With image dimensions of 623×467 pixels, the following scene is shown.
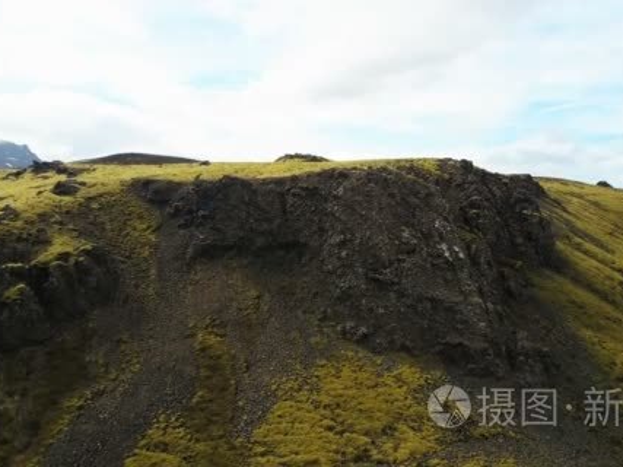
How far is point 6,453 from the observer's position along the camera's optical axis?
78601mm

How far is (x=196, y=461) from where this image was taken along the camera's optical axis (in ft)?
259

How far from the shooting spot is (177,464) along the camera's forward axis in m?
78.1

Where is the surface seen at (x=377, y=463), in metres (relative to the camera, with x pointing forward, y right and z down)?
(78.92, 7.73, 27.44)

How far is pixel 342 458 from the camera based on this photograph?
3128 inches

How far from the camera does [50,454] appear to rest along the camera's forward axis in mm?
78079

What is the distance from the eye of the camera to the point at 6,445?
7941 cm

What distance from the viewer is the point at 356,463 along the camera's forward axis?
79.0m

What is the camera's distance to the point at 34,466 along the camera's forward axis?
251 feet

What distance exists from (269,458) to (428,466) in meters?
18.7

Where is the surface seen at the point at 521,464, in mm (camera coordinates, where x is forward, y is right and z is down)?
(79612, 24905, 27807)

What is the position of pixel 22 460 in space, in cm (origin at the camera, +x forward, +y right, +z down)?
(7755, -3352, 2673)

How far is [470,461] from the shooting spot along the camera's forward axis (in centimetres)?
7988
